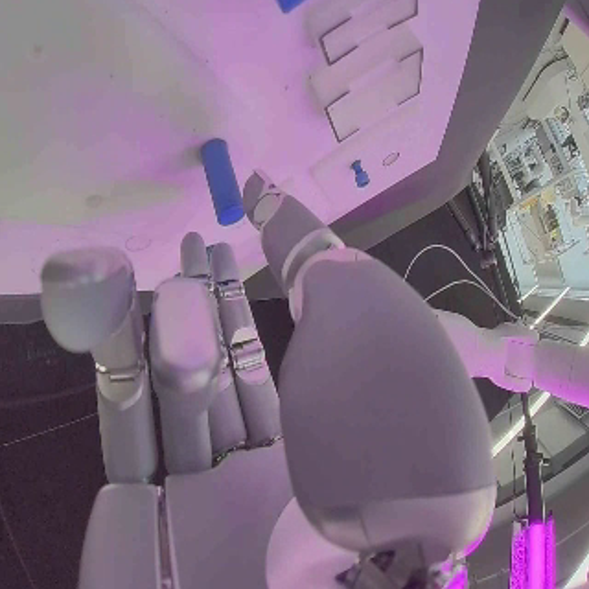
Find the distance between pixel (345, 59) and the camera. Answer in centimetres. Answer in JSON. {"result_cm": 10.9}
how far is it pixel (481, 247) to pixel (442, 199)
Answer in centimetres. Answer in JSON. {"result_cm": 21.8}
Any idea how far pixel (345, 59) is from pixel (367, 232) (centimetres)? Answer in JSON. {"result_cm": 47.0}
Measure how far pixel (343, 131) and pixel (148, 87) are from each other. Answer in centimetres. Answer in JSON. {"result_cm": 12.1}
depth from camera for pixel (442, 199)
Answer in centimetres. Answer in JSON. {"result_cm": 58.6}
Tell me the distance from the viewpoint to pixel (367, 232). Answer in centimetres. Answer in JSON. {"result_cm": 55.7}
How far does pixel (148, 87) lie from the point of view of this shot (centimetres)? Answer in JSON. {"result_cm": 8.2}
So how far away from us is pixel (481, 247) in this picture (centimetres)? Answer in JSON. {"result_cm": 65.1}
